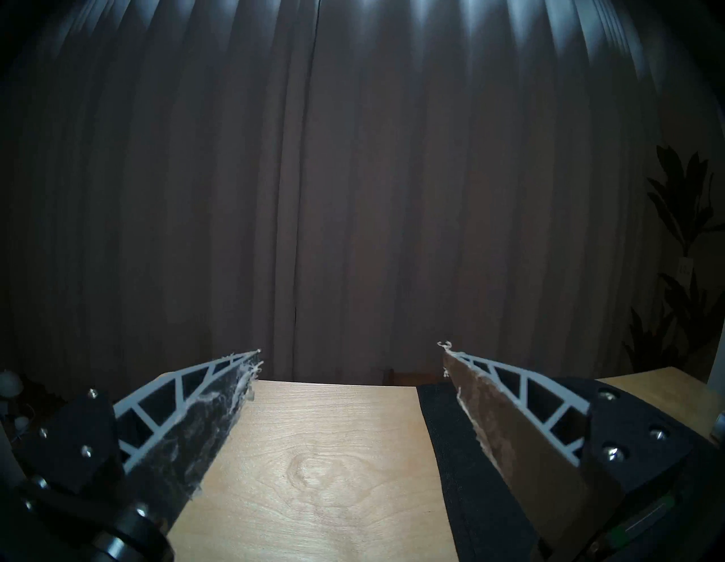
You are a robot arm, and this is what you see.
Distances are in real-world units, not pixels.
The distance from point 229,210 to point 154,143 is 417 mm.
Point 314,79 lies at roughly 953 mm from the camera.
From the lens, point 429,469 is about 292 mm away.
The distance between the camera and point 229,210 comes out to 1000 mm.
The camera sees point 154,143 at a depth of 940 mm.
The camera sees point 325,355 at a depth of 1142 mm.
